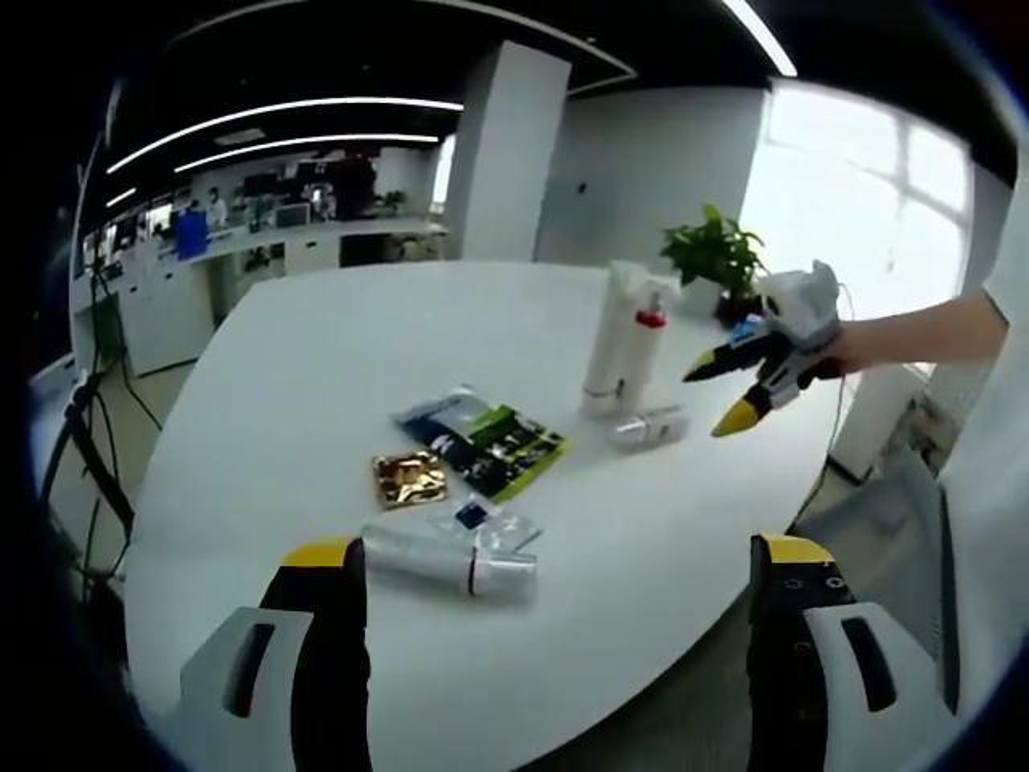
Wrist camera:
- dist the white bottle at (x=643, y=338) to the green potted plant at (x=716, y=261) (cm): 70.7
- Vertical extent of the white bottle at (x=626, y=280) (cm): 17.3
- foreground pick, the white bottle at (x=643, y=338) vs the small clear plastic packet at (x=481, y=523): small clear plastic packet
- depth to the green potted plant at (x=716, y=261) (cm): 86.5
